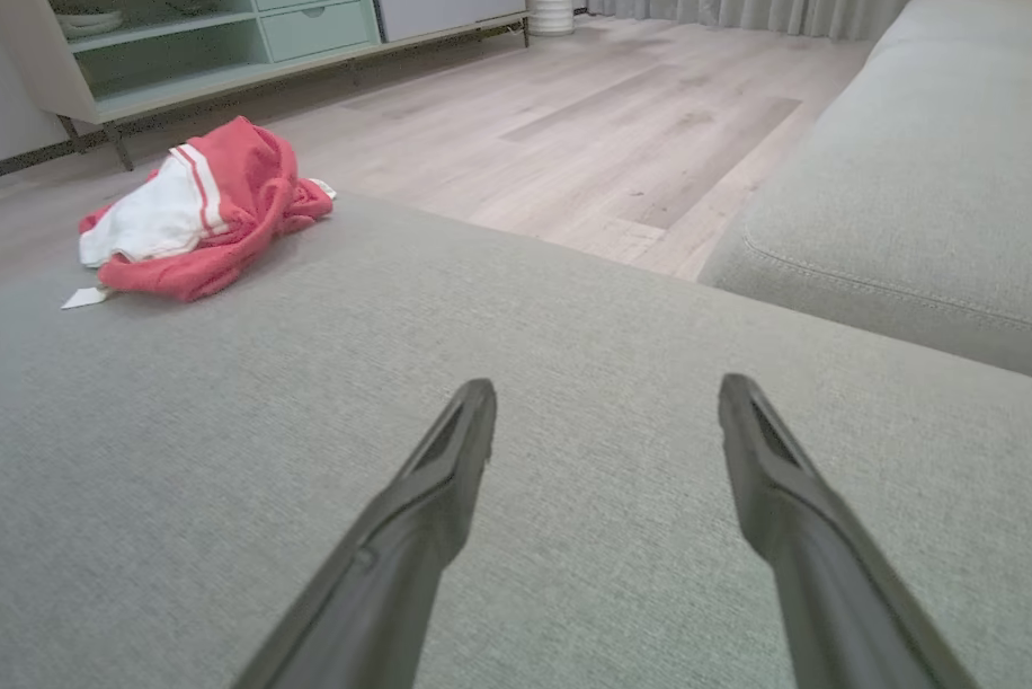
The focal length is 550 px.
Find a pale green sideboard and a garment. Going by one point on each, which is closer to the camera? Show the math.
Pale green sideboard: pixel (250, 15), depth ~ 168.3 cm
Garment: pixel (175, 240), depth ~ 36.8 cm
Depths: 36.8 < 168.3
Closer to the camera: garment
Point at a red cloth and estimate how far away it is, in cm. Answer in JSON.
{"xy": [269, 201], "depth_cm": 38.9}
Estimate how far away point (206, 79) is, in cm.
166.4
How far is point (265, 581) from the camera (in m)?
0.199
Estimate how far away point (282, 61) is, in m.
1.813
